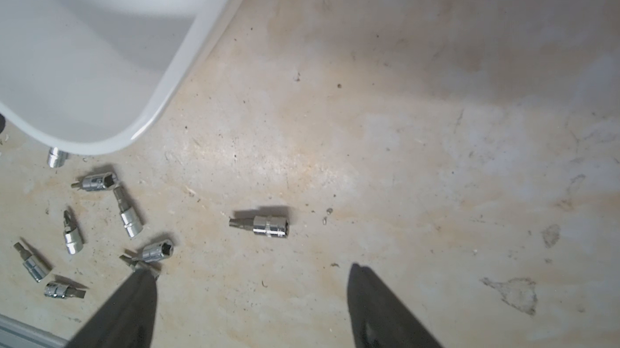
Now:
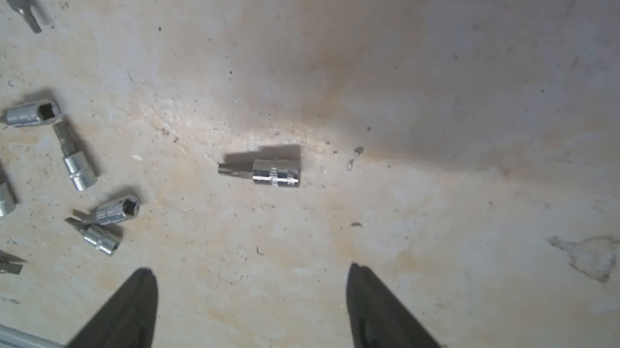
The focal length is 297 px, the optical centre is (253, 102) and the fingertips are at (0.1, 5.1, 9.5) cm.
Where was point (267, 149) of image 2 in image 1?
[264, 208]
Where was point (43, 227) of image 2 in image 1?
[102, 261]
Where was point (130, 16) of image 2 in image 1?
[166, 119]
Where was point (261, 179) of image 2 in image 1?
[259, 231]
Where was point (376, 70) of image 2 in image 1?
[335, 157]
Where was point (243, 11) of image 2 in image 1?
[241, 117]
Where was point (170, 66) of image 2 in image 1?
[193, 151]
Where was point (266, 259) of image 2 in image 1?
[270, 291]
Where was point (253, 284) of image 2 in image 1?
[261, 310]
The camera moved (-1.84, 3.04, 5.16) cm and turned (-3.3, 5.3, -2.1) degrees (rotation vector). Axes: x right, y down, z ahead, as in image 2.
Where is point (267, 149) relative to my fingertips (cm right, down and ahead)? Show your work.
In image 1: (264, 208)
Lens distortion: small, but non-square pixels can throw off triangulation
Estimated depth: about 13.3 cm
Right of the camera = (x - centre x) * depth / focal length = (267 - 253) * 13.3 / 297 = 0.6 cm
Down from the camera = (y - centre y) * depth / focal length = (149 - 102) * 13.3 / 297 = 2.1 cm
From the fingertips = (right, down, depth) - fingertips = (0.6, 2.1, 13.3) - (0.1, 5.1, 9.5) = (0.5, -3.0, 3.8) cm
Would closing now pinch that exact spot? no
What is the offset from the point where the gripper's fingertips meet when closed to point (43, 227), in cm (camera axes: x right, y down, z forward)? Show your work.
In image 1: (102, 261)
Lens distortion: small
Corrected for the turn = (102, 261) rotated by (3.3, -5.3, 2.1) degrees = (65, 241)
Disparity in x = 65 - 43 = 22 px
Pixels from centre = 65 - 253 = -188 px
Depth = (focal length * move right - pixels from centre * move ahead) / disparity = (297 * (-1.84) - (-188) * 5.16) / 22 = (-546.48 - (-970.08)) / 22 = 423.6 / 22 = 19.3 cm
Right of the camera: about -13.7 cm
Down from the camera: about 7.6 cm
From the fingertips = (right, down, depth) - fingertips = (-13.7, 7.6, 19.3) - (0.1, 5.1, 9.5) = (-13.8, 2.5, 9.8) cm
Would closing now pinch that exact spot? no
